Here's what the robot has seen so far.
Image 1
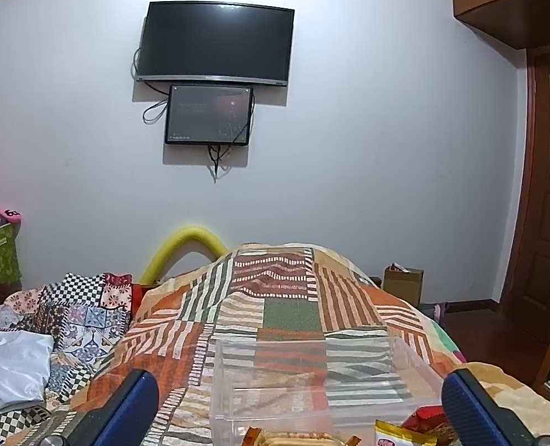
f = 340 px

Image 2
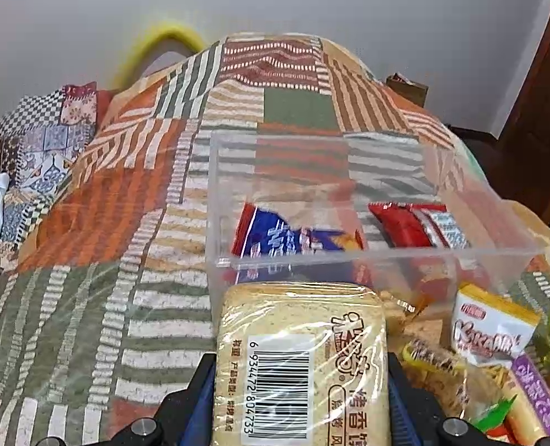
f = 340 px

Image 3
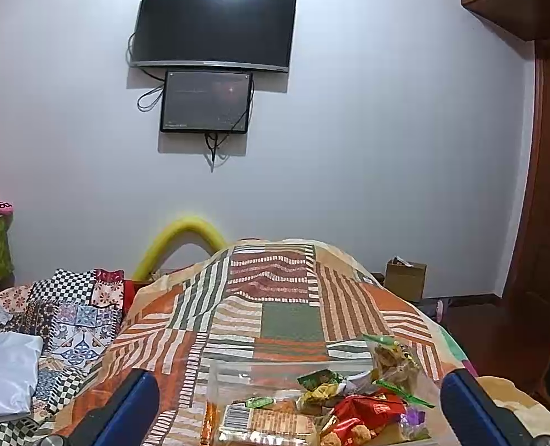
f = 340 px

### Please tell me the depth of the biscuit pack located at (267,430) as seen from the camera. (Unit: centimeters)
22

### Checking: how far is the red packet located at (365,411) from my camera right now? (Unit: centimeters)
27

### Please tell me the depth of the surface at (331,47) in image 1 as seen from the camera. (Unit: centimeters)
164

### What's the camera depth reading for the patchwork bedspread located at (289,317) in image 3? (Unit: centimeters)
60

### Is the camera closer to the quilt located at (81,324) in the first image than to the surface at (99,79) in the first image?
yes

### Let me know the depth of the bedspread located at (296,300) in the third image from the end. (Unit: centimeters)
69

